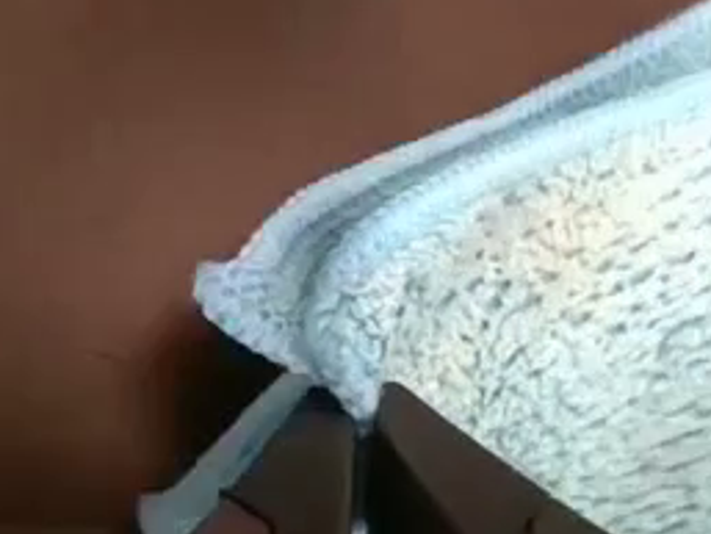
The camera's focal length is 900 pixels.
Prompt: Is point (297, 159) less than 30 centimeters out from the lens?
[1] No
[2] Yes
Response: [2]

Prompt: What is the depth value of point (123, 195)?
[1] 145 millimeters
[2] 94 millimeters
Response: [1]

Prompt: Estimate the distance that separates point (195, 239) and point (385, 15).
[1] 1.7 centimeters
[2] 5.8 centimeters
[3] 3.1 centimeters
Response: [2]

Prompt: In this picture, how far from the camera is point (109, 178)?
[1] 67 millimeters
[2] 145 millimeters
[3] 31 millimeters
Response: [2]

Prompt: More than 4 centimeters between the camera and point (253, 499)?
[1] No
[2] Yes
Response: [2]

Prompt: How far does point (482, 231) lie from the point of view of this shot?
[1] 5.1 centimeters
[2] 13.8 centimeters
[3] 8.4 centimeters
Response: [2]

